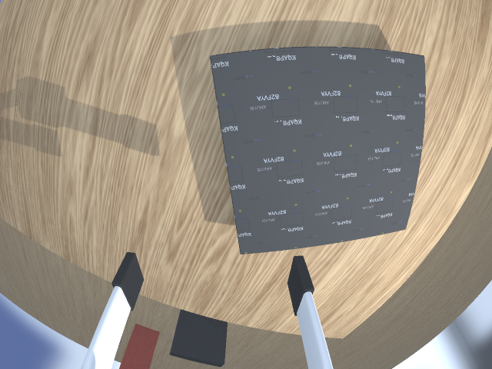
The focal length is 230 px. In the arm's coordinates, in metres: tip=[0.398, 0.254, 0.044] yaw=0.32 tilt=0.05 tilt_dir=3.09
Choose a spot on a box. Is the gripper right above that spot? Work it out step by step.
Box: at (320, 142)
Spot straight below the gripper: (227, 179)
Gap right in the picture ≈ 0.081 m
Gap up in the picture ≈ 0.059 m
Picture right, in the arm's axes = (cos(yaw), sin(yaw)) = (cos(0.32), sin(0.32)) = (0.949, 0.315)
Picture up, in the arm's axes = (-sin(yaw), cos(yaw)) = (-0.315, 0.949)
Move = gap right × picture right + gap up × picture up = 0.081 × (0.949, 0.315) + 0.059 × (-0.315, 0.949) = (0.058, 0.082) m
Goal = tip + move = (0.398, 0.254) + (0.058, 0.082) = (0.456, 0.336) m
Distance to move = √(0.058² + 0.082²) = 0.100 m
Lined up (within 0.02 m)? 0.100 ≥ 0.02, so no
